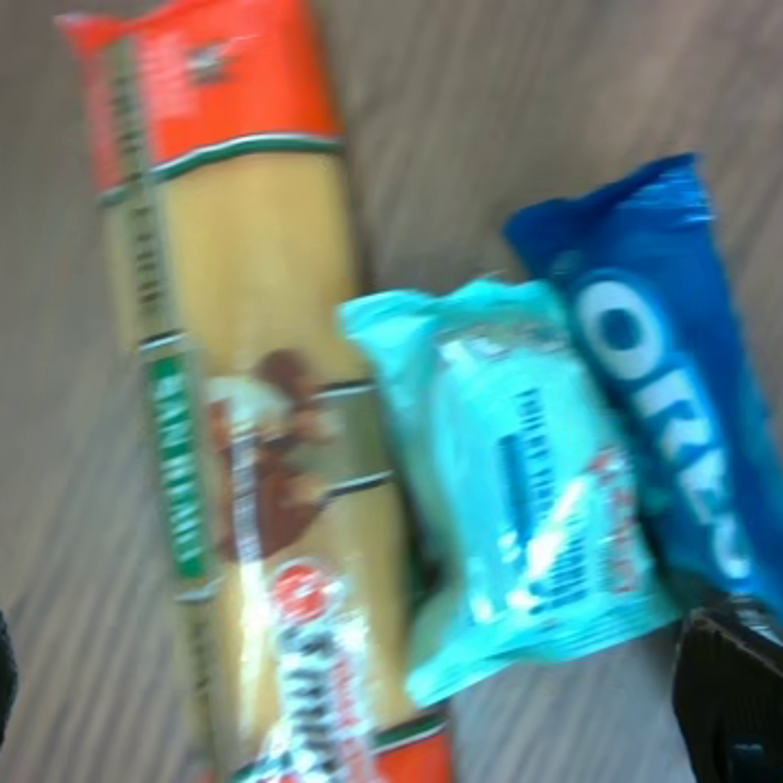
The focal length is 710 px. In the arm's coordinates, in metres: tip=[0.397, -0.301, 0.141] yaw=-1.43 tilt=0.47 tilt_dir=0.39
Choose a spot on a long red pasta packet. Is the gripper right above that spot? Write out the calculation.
Long red pasta packet: at (207, 105)
Going straight down, the gripper lands at: (390, 514)
Gap right in the picture ≈ -0.055 m
Gap up in the picture ≈ 0.123 m
Picture right, in the arm's axes = (cos(yaw), sin(yaw)) = (cos(-1.43), sin(-1.43)) = (0.140, -0.990)
Picture up, in the arm's axes = (-sin(yaw), cos(yaw)) = (0.990, 0.140)
Move = gap right · picture right + gap up · picture up = -0.055 · (0.140, -0.990) + 0.123 · (0.990, 0.140) = (0.114, 0.072) m
Goal = tip + move = (0.397, -0.301) + (0.114, 0.072) = (0.511, -0.229) m
Length of the move = √(0.114² + 0.072²) = 0.135 m
Lined up (within 0.02 m)? 0.135 ≥ 0.02, so no
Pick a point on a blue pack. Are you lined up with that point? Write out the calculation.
Blue pack: at (614, 242)
Going straight down, the gripper lands at: (390, 514)
Gap right in the picture ≈ 0.063 m
Gap up in the picture ≈ 0.078 m
Picture right, in the arm's axes = (cos(yaw), sin(yaw)) = (cos(-1.43), sin(-1.43)) = (0.140, -0.990)
Picture up, in the arm's axes = (-sin(yaw), cos(yaw)) = (0.990, 0.140)
Move = gap right · picture right + gap up · picture up = 0.063 · (0.140, -0.990) + 0.078 · (0.990, 0.140) = (0.086, -0.051) m
Goal = tip + move = (0.397, -0.301) + (0.086, -0.051) = (0.483, -0.352) m
Length of the move = √(0.086² + (-0.051)²) = 0.100 m
Lined up (within 0.02 m)? 0.100 ≥ 0.02, so no
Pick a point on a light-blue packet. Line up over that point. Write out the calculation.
Light-blue packet: at (507, 444)
Going straight down, the gripper lands at: (390, 514)
Gap right in the picture ≈ 0.031 m
Gap up in the picture ≈ 0.022 m
Picture right, in the arm's axes = (cos(yaw), sin(yaw)) = (cos(-1.43), sin(-1.43)) = (0.140, -0.990)
Picture up, in the arm's axes = (-sin(yaw), cos(yaw)) = (0.990, 0.140)
Move = gap right · picture right + gap up · picture up = 0.031 · (0.140, -0.990) + 0.022 · (0.990, 0.140) = (0.026, -0.028) m
Goal = tip + move = (0.397, -0.301) + (0.026, -0.028) = (0.423, -0.329) m
Length of the move = √(0.026² + (-0.028)²) = 0.038 m
Already lined up (within 0.02 m)? 0.038 ≥ 0.02, so no
